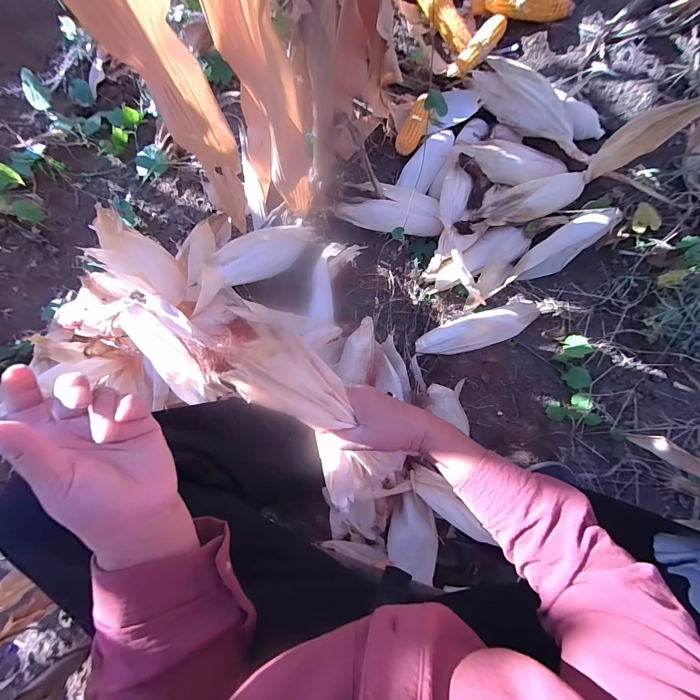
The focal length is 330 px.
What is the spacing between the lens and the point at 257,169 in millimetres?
636

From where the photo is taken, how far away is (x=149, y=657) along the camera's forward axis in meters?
0.232

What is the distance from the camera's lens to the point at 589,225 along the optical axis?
0.619 meters

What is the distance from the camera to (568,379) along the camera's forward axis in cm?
63.3

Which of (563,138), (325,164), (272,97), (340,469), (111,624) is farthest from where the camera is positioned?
(563,138)

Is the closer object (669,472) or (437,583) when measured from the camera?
(669,472)

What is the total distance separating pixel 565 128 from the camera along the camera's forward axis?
63.6 cm

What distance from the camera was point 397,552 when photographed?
59.3cm

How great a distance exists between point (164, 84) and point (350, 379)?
468mm

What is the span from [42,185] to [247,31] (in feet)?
2.255

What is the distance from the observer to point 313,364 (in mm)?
310

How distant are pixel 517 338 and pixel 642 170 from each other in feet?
1.351

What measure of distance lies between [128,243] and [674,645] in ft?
2.343

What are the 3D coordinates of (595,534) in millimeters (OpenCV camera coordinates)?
(217, 163, 293)

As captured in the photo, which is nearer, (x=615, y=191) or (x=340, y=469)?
(x=340, y=469)

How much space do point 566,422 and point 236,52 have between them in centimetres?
76.6

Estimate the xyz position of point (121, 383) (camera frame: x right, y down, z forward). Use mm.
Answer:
(-398, 59, 578)

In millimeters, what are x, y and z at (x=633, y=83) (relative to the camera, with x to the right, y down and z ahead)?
(584, -550, 683)

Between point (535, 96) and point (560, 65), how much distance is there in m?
0.203

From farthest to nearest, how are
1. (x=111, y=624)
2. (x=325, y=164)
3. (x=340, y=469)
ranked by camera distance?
(x=325, y=164) → (x=340, y=469) → (x=111, y=624)

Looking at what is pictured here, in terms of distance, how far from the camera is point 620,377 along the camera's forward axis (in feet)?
2.043

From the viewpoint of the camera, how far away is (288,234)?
65.0 centimetres

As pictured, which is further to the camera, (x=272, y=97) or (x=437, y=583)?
(x=437, y=583)
